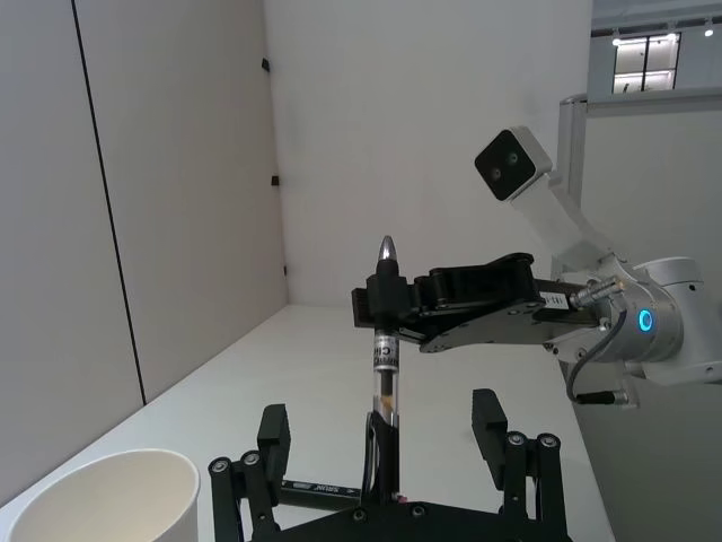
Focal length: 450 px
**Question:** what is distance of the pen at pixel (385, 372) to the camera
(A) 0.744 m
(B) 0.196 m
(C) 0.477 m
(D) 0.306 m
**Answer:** (B) 0.196 m

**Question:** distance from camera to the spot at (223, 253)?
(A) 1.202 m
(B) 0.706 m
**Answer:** (B) 0.706 m

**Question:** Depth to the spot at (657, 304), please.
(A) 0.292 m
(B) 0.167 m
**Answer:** (A) 0.292 m

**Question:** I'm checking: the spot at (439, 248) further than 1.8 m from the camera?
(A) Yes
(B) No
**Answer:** (B) No

